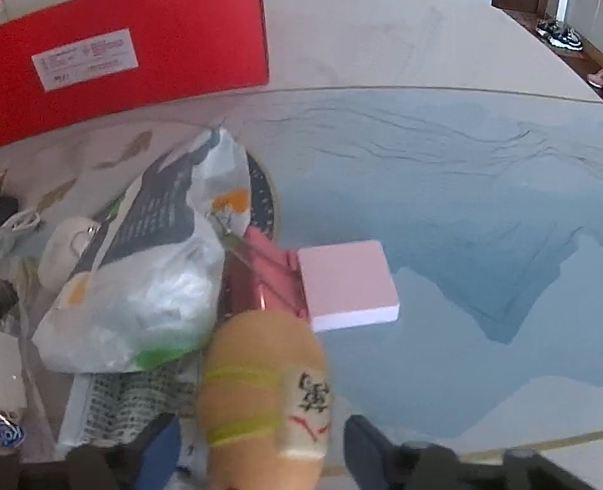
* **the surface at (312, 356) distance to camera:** 14.3cm.
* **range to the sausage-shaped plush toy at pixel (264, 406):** 12.6cm.
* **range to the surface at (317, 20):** 48.5cm.
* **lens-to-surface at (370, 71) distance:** 39.2cm.
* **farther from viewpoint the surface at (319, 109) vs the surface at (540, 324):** The surface at (319, 109).
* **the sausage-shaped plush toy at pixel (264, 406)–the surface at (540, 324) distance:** 15.8cm.
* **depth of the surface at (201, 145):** 19.8cm.
